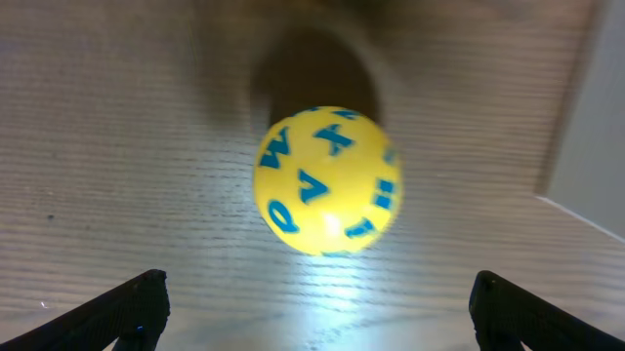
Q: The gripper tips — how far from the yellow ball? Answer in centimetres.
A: 3.6 cm
